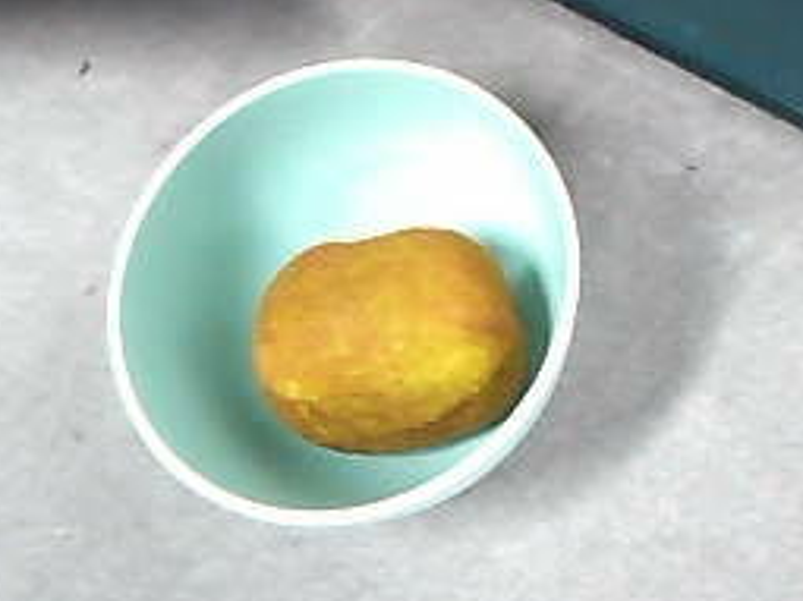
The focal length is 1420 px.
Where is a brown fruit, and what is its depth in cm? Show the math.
Pixel: (392, 344)
Edges: (253, 365), (520, 321)
Size in pixels = √((520 - 253)² + (365 - 321)²) = 271 px
Real size ≈ 6.9 cm
Depth = focal length × real size / size in pixels = 1420 × 6.9 / 271 = 36.2 cm
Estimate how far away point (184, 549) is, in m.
0.39
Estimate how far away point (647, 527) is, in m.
0.36
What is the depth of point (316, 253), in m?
0.37
